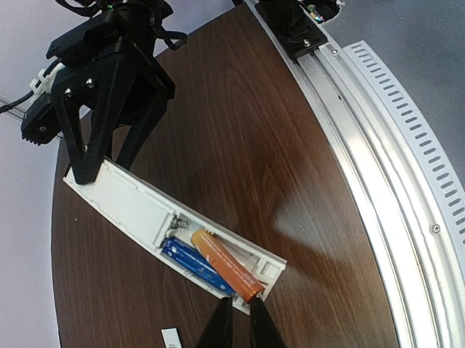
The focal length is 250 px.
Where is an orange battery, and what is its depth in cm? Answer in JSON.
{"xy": [233, 272], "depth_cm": 10.0}
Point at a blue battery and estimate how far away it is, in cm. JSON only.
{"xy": [176, 249], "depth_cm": 11.5}
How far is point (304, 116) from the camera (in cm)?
30.9
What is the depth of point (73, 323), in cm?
40.3
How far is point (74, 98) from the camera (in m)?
0.134
